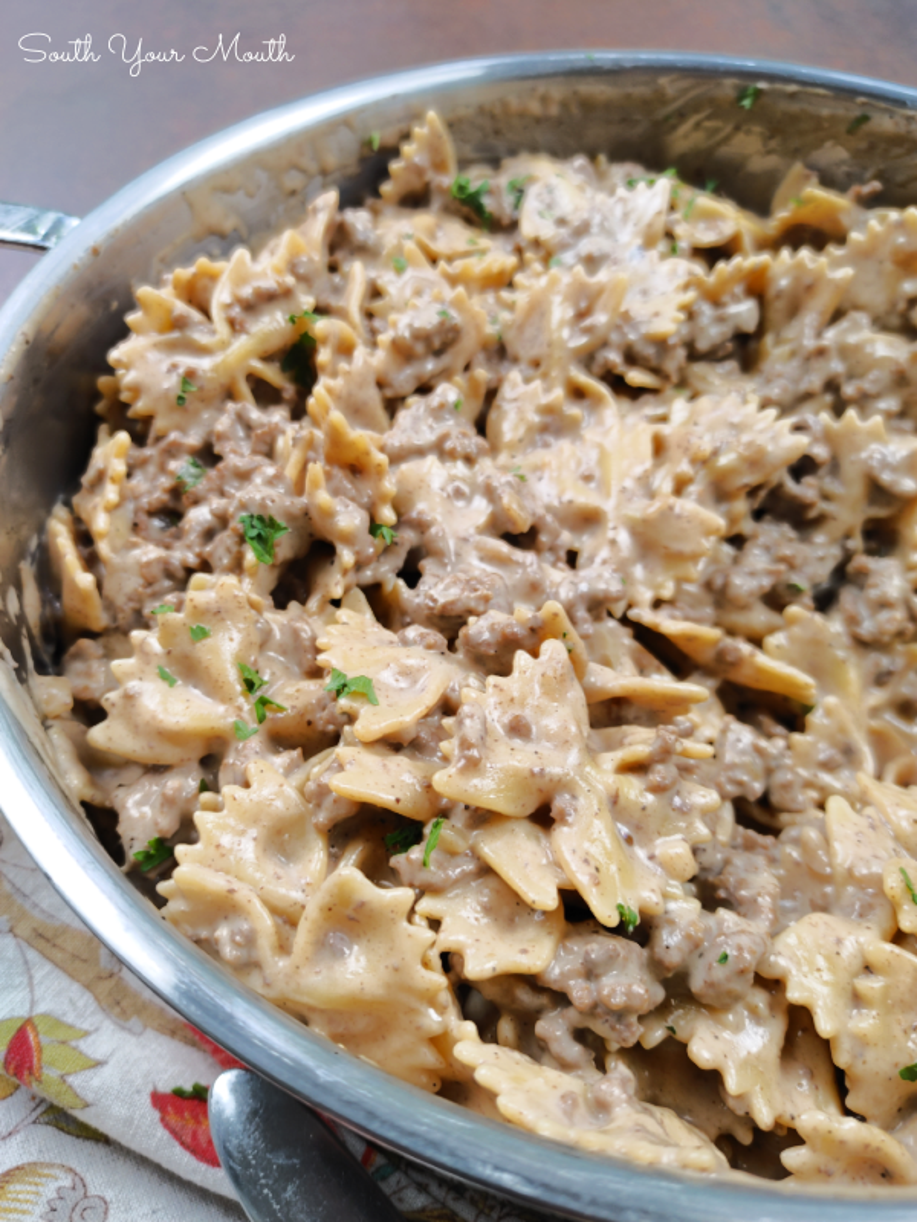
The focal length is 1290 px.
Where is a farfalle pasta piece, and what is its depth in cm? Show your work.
Position in the image: (546, 778)
Edge pixels: (488, 680), (638, 909)
Apparent size = √((638 - 488)² + (909 - 680)²) = 274 px
Real size ≈ 4.2 cm
Depth = focal length × real size / apparent size = 1290 × 4.2 / 274 = 19.8 cm
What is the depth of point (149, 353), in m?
0.250
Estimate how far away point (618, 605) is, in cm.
23.5
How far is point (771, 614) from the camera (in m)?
0.252
